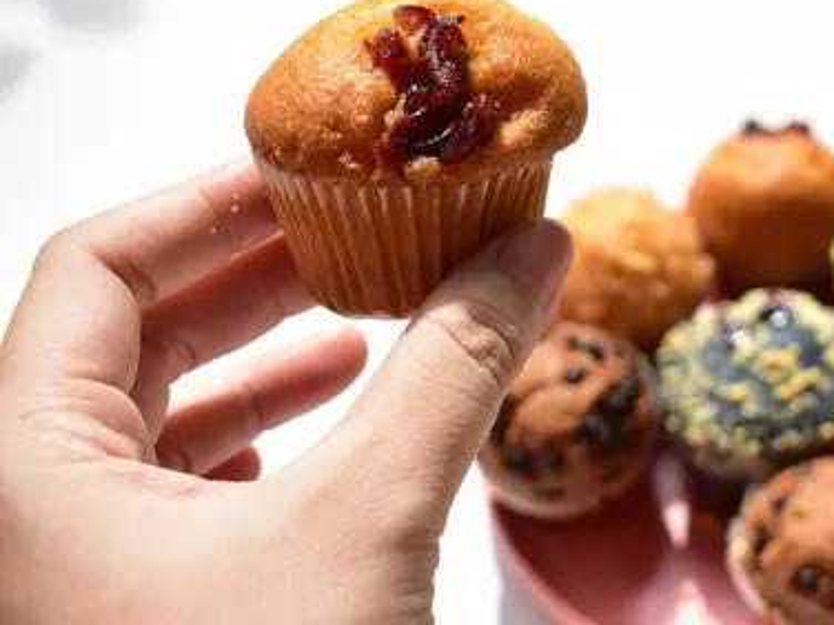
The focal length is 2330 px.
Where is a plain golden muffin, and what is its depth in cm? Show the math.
Location: (409, 138)
Endpoints: (293, 253), (533, 18)
Apparent size = √((533 − 293)² + (253 − 18)²) = 336 px
Real size ≈ 6.2 cm
Depth = focal length × real size / apparent size = 2330 × 6.2 / 336 = 43.0 cm
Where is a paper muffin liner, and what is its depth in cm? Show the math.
Location: (393, 233)
Endpoints: (287, 244), (544, 209)
Apparent size = √((544 − 287)² + (244 − 209)²) = 259 px
Real size ≈ 5.0 cm
Depth = focal length × real size / apparent size = 2330 × 5.0 / 259 = 45.0 cm
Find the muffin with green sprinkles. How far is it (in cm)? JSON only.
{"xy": [759, 386], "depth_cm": 53.3}
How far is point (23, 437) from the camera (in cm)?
41.3
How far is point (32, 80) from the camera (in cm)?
68.7
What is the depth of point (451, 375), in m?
0.410
